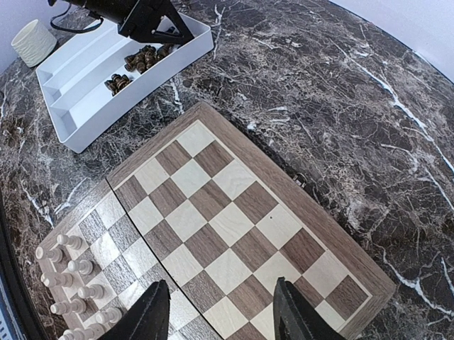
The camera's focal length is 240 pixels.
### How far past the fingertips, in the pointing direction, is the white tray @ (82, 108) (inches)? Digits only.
11.1

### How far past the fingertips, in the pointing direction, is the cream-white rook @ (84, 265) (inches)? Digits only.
3.2

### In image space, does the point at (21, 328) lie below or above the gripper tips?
below

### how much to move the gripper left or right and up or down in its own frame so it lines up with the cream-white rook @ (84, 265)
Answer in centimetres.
left by 13.8 and down by 8.8

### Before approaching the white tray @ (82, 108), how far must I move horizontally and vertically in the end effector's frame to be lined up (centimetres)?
left by 22.0 and up by 3.2

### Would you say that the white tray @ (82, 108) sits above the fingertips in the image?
yes

